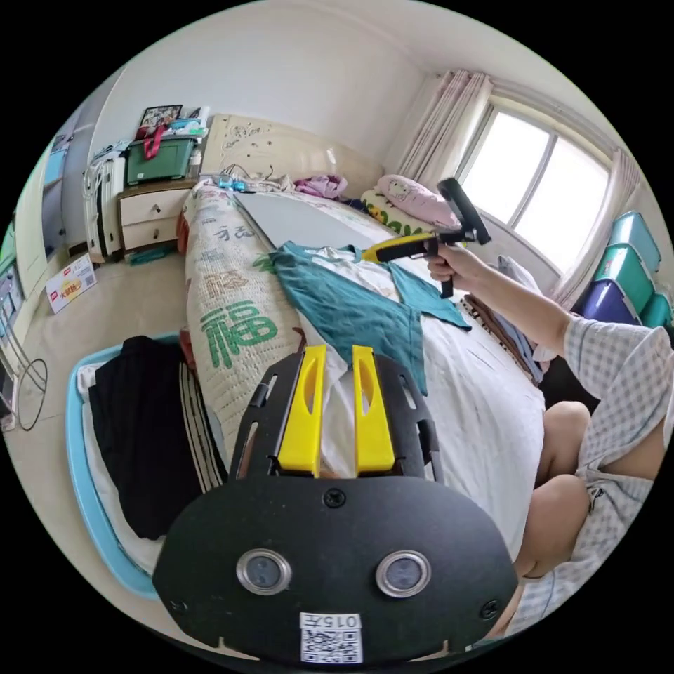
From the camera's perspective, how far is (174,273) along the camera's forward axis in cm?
93.1

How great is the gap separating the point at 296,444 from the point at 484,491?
0.28 m

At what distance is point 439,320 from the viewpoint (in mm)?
443

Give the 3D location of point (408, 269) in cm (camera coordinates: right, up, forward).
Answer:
(25.3, 27.5, 68.5)

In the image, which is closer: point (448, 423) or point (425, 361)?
point (448, 423)

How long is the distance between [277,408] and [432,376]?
28.2cm

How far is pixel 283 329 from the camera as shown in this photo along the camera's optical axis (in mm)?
278

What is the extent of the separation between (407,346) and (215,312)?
1.042 feet

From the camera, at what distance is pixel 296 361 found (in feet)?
0.34

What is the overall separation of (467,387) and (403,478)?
33.2 centimetres

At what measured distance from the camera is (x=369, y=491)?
0.153ft

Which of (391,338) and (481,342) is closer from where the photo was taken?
(391,338)

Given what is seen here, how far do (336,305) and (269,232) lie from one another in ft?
1.17

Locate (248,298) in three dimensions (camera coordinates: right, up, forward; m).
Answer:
(-0.155, 0.076, 0.309)

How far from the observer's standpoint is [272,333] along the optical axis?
0.876ft

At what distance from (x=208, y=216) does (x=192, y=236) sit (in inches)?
5.69

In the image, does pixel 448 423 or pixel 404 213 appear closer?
pixel 448 423

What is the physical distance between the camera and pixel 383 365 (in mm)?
102

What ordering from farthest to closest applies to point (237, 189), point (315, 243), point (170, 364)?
point (237, 189), point (315, 243), point (170, 364)

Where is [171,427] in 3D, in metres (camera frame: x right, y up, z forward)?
(-0.325, -0.162, 0.275)

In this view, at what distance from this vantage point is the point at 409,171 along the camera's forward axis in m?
1.67

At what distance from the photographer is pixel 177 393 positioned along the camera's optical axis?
0.33 metres

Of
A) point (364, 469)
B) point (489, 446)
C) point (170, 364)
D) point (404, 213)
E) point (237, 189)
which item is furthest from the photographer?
point (404, 213)
